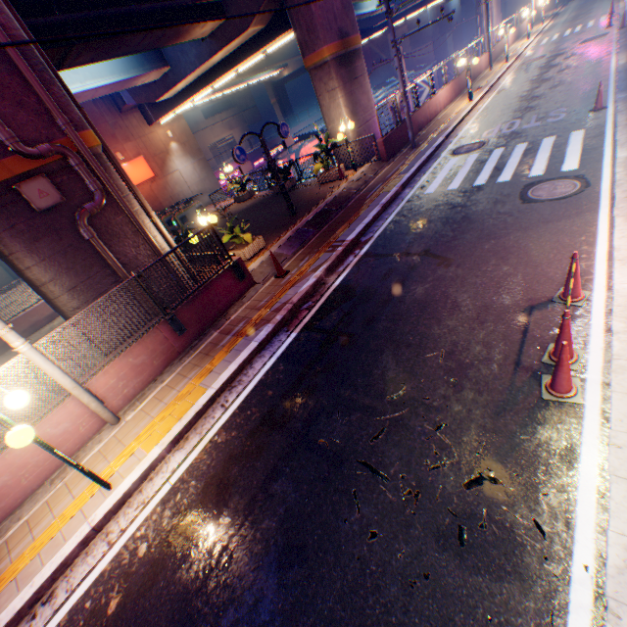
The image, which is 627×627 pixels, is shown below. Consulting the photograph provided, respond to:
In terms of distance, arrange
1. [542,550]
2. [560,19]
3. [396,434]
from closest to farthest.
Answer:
[542,550], [396,434], [560,19]

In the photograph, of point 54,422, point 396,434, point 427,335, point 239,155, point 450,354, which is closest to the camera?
point 396,434

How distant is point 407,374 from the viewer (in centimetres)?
513

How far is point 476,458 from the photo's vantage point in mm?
3785

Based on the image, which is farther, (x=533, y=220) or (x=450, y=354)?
(x=533, y=220)

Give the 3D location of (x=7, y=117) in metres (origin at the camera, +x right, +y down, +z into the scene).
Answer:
(-6.11, -3.92, 6.26)

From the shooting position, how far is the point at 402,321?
6168 millimetres

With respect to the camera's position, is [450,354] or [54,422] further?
[54,422]

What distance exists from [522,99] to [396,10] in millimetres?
7940

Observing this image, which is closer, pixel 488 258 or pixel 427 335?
pixel 427 335

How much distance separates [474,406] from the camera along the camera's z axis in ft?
14.1

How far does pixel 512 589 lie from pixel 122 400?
7.36 metres

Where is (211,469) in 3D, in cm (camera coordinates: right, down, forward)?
(-167, 255, 512)

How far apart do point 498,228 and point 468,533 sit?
6.60 metres

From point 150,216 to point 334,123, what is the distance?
10765mm

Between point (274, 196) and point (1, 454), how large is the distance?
1553 centimetres

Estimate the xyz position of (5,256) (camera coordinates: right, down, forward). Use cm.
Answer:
(-651, -121, 663)

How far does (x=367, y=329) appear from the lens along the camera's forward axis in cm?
637

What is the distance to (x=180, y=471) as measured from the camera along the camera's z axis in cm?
533

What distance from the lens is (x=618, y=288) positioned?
4875mm

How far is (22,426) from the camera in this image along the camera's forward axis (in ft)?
13.5

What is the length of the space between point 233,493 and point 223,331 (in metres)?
4.26

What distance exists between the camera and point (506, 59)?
24.1 m
